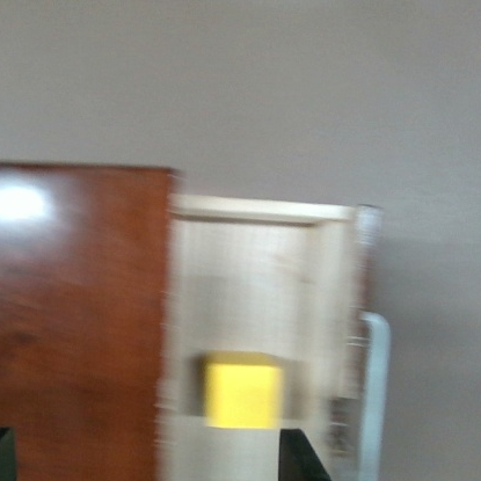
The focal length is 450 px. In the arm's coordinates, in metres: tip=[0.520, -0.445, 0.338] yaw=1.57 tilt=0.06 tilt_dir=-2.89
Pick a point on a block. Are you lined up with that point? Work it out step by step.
Block: at (242, 379)
Going straight down, the gripper lands at: (163, 370)
Error right in the image ≈ 0.060 m
Error up in the image ≈ -0.021 m
Image right, in the arm's axes = (cos(yaw), sin(yaw)) = (cos(1.57), sin(1.57)) = (0.001, 1.000)
Image up, in the arm's axes = (-sin(yaw), cos(yaw)) = (-1.000, 0.001)
Move = error right × image right + error up × image up = 0.060 × (0.001, 1.000) + (-0.021) × (-1.000, 0.001) = (0.021, 0.060) m
Goal = tip + move = (0.520, -0.445) + (0.021, 0.060) = (0.541, -0.385) m
Length of the move = √(0.021² + 0.060²) = 0.064 m
Lined up (within 0.02 m)? 0.064 ≥ 0.02, so no
